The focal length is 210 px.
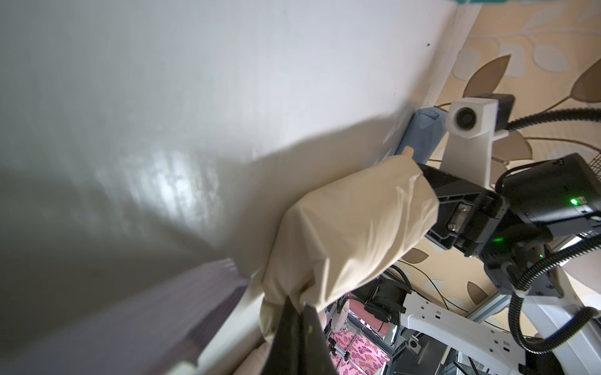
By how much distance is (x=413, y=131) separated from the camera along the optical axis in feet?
0.908

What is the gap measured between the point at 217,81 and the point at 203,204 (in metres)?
0.026

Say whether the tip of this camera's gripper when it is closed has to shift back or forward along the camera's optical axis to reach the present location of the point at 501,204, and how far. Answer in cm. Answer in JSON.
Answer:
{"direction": "forward", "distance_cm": 11.7}

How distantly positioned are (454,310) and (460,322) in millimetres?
432

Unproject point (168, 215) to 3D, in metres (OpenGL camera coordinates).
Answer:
(-0.028, -0.006, -0.044)

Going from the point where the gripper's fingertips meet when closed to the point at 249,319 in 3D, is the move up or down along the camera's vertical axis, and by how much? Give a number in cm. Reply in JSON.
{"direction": "down", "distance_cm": 2.0}

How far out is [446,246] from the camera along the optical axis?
23.3 centimetres

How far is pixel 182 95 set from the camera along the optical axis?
0.035 meters

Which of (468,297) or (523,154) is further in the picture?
(468,297)

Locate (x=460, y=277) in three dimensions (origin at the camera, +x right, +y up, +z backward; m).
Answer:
(0.544, -0.286, -0.706)

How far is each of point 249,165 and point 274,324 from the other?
0.267 ft

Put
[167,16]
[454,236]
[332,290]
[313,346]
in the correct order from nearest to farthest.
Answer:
[167,16]
[313,346]
[332,290]
[454,236]

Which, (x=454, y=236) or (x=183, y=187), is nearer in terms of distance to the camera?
(x=183, y=187)

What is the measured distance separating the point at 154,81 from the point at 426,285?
0.987 meters

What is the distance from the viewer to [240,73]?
4.0 centimetres

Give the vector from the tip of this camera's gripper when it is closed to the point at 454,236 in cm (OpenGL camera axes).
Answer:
(16.7, 0.0, -13.1)

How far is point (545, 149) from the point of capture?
477 millimetres

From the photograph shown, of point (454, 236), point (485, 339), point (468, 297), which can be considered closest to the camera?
point (454, 236)

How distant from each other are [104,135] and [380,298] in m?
0.588

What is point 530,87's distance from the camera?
45.4cm

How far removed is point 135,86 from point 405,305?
594 millimetres

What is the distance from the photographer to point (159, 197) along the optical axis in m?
0.040

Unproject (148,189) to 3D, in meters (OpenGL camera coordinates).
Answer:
(-0.028, 0.000, -0.038)

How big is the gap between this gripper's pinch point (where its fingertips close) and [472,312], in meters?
0.921

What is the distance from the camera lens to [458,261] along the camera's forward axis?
27.21 inches

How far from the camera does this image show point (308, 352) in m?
0.063

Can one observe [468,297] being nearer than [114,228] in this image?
No
